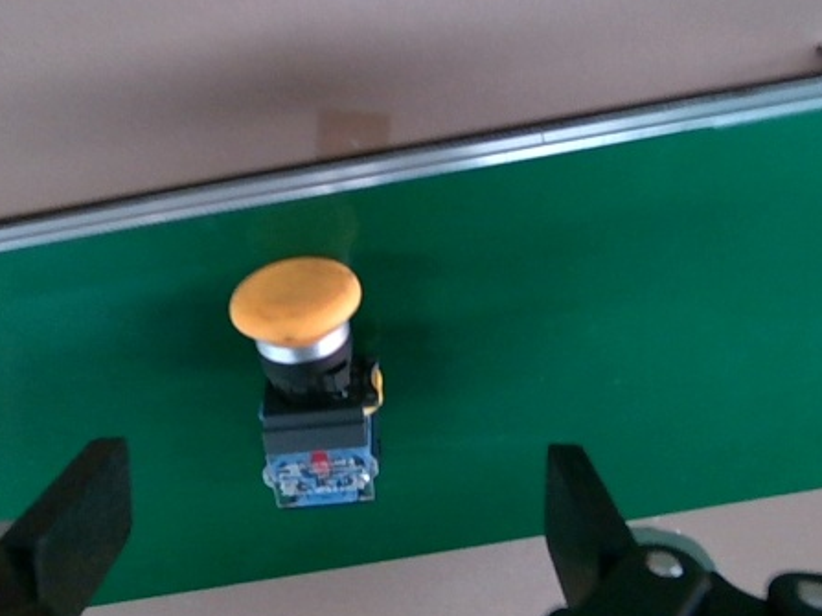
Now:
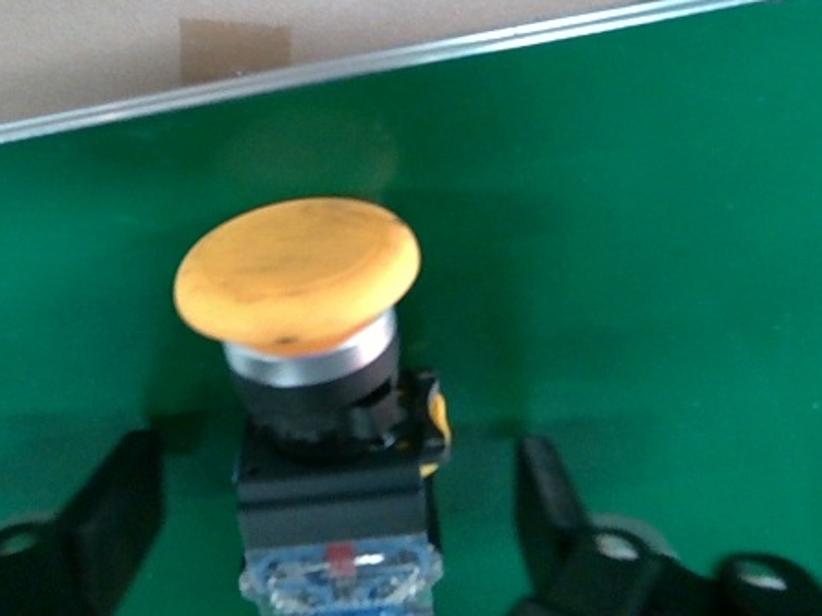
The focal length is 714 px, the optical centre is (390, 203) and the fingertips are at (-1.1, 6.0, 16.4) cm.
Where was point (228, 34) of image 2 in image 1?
[350, 118]
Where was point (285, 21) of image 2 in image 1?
[388, 109]
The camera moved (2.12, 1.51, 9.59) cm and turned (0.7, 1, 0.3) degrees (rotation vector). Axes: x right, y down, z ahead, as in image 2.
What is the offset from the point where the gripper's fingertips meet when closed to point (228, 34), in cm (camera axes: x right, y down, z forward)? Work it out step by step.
Match in image 1: (350, 118)
Lens distortion: small
Corrected for the turn = (350, 118) rotated by (-0.7, -1, -0.3) degrees = (337, 127)
Shift in x = 337 − 228 = 109 px
Pixels from centre = 337 − 390 = -53 px
Depth = (focal length × move right − pixels from centre × move ahead) / shift = (714 × 2.12 − (-53) × 9.59) / 109 = (1513.68 − (-508.27)) / 109 = 2021.95 / 109 = 18.6 cm
Right of the camera = (x − centre x) × depth / focal length = (228 − 390) × 18.6 / 714 = -4.2 cm
Down from the camera = (y − centre y) × depth / focal length = (34 − 203) × 18.6 / 714 = -4.4 cm
Offset = (right, down, depth) − fingertips = (-4.2, -4.4, 18.6) − (-1.1, 6.0, 16.4) = (-3.1, -10.4, 2.2) cm
Would the fingertips close on that exact spot? no
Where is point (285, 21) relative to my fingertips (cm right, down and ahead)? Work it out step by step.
Match in image 1: (388, 109)
Lens distortion: small
Corrected for the turn = (388, 109) rotated by (-0.7, -1, -0.3) degrees = (375, 118)
Shift in y = 118 − 21 = 97 px
Pixels from centre = 118 − 203 = -85 px
Depth = (focal length × move down − pixels from centre × move ahead) / shift = (714 × 1.51 − (-85) × 9.59) / 97 = (1078.14 − (-815.15)) / 97 = 1893.29 / 97 = 19.5 cm
Right of the camera = (x − centre x) × depth / focal length = (285 − 390) × 19.5 / 714 = -2.9 cm
Down from the camera = (y − centre y) × depth / focal length = (21 − 203) × 19.5 / 714 = -5.0 cm
Offset = (right, down, depth) − fingertips = (-2.9, -5.0, 19.5) − (-1.1, 6.0, 16.4) = (-1.8, -11.0, 3.1) cm
Would the fingertips close on that exact spot? no
